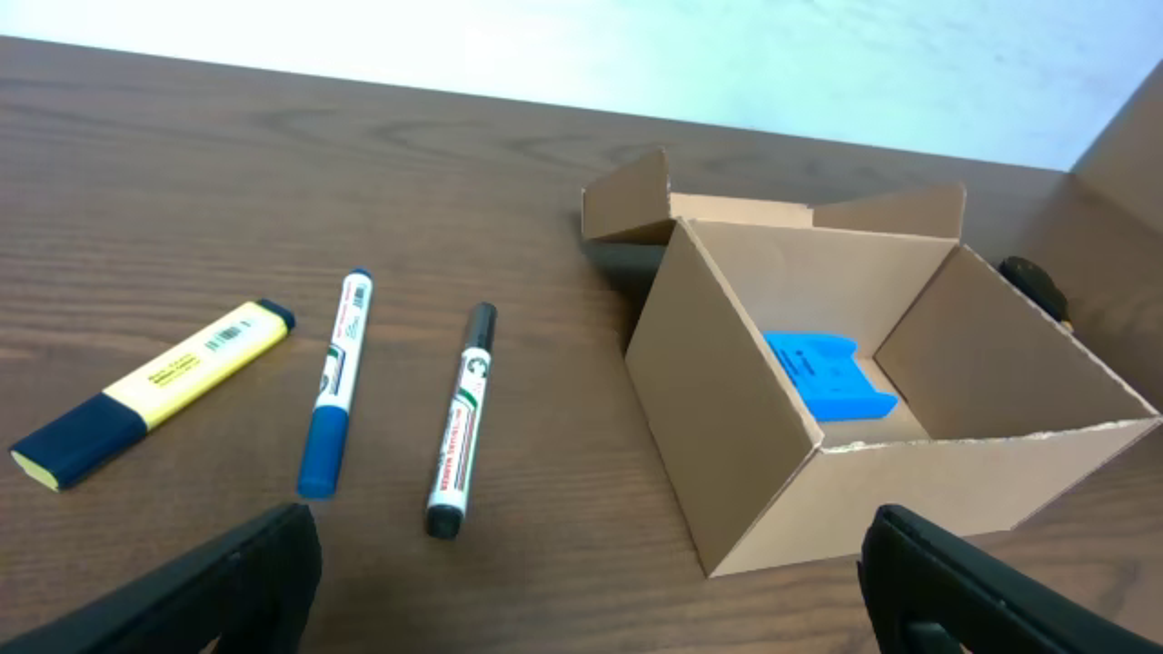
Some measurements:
> depth from camera for the black pen at (460, 422)
Report lengths in centimeters.
27.0
> 5 centimeters wide hole, the highlighter pass or not
(Y/N)
Y
